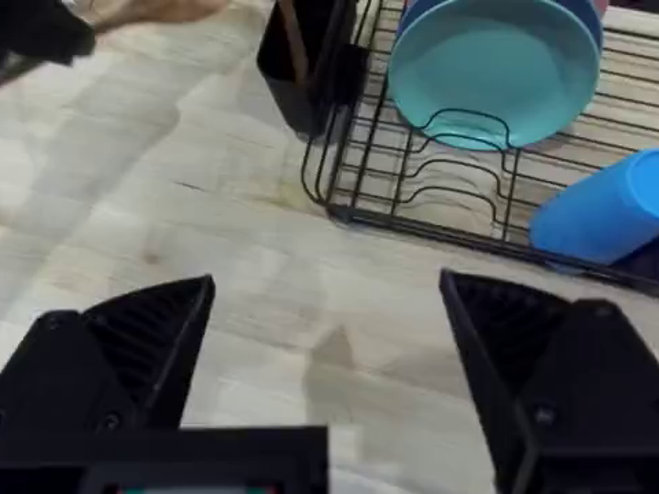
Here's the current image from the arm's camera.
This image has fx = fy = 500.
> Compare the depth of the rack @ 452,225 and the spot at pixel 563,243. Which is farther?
The rack @ 452,225.
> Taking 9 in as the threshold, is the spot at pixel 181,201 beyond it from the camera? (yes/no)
Yes.
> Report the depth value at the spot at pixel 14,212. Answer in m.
0.528 m.
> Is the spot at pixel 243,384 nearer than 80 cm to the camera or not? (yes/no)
Yes.
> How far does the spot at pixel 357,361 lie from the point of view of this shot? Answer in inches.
18.9 in.
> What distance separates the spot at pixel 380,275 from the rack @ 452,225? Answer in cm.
8.9 cm.
